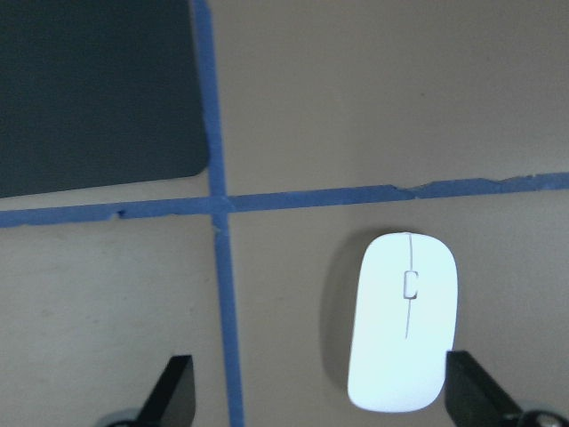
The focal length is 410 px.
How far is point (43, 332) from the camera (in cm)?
25.5
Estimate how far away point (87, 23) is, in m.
0.224
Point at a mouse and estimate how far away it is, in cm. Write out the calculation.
Pixel: (407, 284)
Edge pixels: (354, 317), (454, 328)
Apparent size = √((454 − 354)² + (328 − 317)²) = 101 px
Physical size ≈ 5.9 cm
Distance from the camera = focal length × physical size ÷ apparent size = 410 × 5.9 ÷ 101 = 24.0 cm
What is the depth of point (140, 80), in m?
0.231
